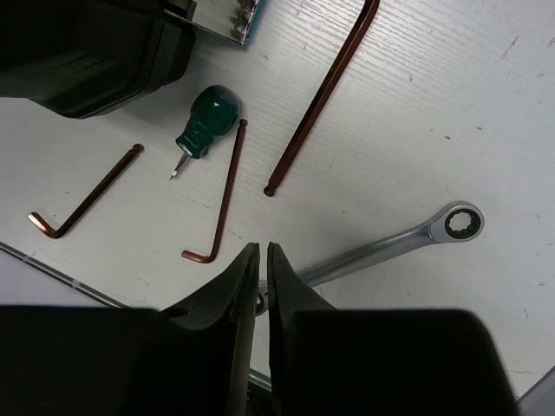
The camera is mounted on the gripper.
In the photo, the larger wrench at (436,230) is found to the right of the gripper.
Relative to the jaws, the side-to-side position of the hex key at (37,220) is 10in left.
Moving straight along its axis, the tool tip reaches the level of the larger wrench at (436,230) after 3in.
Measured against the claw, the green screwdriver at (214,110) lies left.
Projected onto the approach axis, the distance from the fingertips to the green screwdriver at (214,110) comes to 5in.
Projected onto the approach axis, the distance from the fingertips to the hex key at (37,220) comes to 5in.
